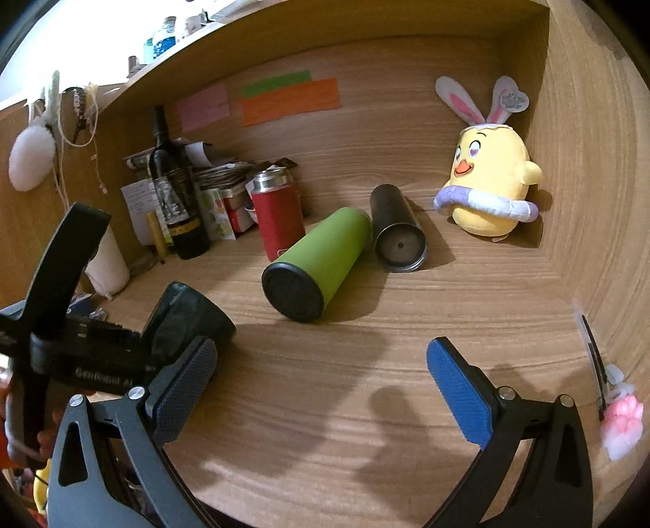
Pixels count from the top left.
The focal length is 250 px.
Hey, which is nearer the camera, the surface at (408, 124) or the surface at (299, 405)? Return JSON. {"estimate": "surface at (299, 405)"}
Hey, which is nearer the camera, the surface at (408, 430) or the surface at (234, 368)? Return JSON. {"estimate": "surface at (408, 430)"}
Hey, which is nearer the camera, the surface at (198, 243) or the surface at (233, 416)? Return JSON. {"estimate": "surface at (233, 416)"}
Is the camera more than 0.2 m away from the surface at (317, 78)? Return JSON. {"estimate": true}
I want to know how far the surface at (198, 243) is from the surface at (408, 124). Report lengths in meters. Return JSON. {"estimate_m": 0.448}
